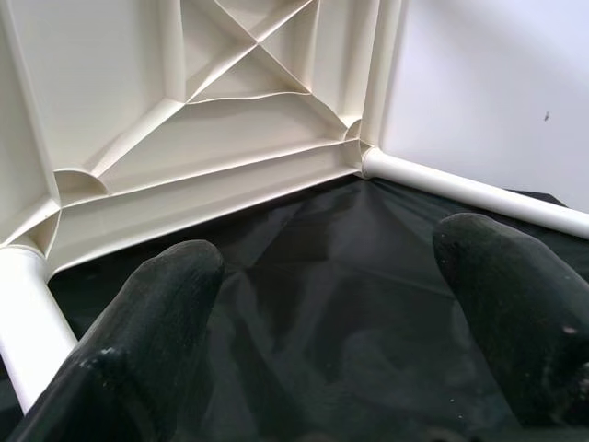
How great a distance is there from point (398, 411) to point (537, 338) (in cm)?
16.5

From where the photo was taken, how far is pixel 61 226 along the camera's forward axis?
0.934 ft

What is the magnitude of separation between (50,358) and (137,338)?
18.1cm

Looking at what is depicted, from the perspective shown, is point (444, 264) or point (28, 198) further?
point (28, 198)

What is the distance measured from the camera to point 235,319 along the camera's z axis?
264 millimetres

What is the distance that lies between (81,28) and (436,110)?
0.443 meters

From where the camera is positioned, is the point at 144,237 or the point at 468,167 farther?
the point at 468,167

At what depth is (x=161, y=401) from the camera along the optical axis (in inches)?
2.61

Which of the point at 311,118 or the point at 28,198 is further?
the point at 311,118

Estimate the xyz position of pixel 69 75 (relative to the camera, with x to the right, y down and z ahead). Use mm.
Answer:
(-155, -98, 256)

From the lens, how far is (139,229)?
13.19 inches

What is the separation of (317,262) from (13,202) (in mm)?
234

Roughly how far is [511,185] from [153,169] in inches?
19.31

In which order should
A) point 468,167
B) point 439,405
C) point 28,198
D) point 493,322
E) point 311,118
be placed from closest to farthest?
point 493,322
point 439,405
point 28,198
point 311,118
point 468,167

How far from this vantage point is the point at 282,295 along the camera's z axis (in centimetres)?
29.1

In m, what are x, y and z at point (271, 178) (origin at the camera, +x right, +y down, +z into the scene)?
(-0.027, -0.046, 0.434)

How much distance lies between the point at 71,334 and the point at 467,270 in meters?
0.219

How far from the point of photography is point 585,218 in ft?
1.243

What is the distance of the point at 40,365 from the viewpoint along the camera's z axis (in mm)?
195

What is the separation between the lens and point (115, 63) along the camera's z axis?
0.900 feet

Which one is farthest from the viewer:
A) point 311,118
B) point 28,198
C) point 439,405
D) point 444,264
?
point 311,118

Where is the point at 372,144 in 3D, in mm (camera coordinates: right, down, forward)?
(113, -107, 542)

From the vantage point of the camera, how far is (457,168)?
0.547 m
